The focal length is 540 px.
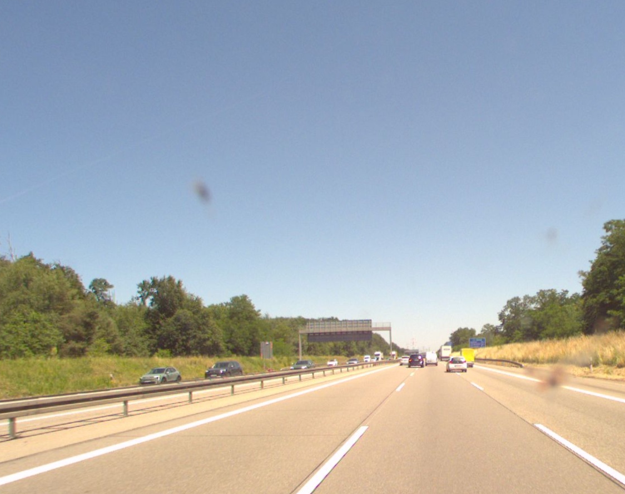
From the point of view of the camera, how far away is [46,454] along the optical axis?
30.1 feet

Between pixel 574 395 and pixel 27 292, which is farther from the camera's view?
pixel 27 292

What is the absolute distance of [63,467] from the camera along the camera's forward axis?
7.80 meters

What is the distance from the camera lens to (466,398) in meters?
17.0

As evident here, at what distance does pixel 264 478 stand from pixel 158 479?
1293mm

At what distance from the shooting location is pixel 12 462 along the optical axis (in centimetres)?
855

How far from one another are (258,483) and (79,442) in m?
5.21

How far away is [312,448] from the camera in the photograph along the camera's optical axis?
855cm

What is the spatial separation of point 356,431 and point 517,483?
5.02 metres

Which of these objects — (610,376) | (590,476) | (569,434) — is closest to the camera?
(590,476)

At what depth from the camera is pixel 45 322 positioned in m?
59.5

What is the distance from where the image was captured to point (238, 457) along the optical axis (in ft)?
26.3

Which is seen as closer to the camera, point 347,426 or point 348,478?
point 348,478

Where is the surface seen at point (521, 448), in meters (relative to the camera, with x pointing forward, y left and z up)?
(7.60, -3.25, -3.05)

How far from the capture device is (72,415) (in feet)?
54.6

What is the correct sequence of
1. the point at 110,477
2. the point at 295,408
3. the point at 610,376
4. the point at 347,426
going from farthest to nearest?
the point at 610,376 > the point at 295,408 > the point at 347,426 > the point at 110,477

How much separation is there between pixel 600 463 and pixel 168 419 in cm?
1051

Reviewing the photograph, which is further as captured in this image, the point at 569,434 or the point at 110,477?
the point at 569,434

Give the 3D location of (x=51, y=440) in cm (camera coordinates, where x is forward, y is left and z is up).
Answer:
(1070, 472, -361)

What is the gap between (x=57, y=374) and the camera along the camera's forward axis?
147ft

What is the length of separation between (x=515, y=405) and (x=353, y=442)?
7.36 metres

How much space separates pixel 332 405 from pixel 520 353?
56.3m

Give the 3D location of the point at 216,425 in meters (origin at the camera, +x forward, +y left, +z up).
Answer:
(12.05, 2.04, -3.90)
